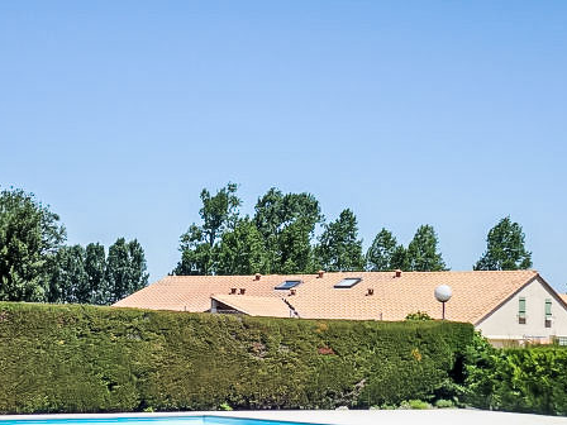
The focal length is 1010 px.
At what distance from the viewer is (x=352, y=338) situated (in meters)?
25.4

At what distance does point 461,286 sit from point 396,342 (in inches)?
802

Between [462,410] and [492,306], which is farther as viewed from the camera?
[492,306]

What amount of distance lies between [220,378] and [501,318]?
21.7m

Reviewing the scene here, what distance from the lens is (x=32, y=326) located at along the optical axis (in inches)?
836

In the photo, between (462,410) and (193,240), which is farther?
(193,240)

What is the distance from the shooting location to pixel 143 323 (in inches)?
901

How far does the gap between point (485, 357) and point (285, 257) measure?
4648 centimetres

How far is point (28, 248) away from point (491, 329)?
19907mm

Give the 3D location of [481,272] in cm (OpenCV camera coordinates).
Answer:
(884, 274, 4598)

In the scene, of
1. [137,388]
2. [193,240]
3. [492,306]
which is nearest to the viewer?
[137,388]

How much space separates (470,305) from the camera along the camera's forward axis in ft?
141

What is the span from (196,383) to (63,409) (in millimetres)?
3312

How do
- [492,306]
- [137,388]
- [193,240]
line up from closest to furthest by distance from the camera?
[137,388] → [492,306] → [193,240]

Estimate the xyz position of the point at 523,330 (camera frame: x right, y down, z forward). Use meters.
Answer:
(10.28, 5.13, 44.07)

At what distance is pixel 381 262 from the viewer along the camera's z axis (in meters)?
79.7

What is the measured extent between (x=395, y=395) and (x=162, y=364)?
21.1 ft

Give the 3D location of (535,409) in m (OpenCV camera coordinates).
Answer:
(6.00, 4.71, 24.30)

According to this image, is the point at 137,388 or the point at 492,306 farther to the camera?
the point at 492,306

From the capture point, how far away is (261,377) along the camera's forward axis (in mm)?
24290

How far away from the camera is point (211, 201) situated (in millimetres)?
71487

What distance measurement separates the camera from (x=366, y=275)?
162 feet

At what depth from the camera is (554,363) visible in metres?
23.7
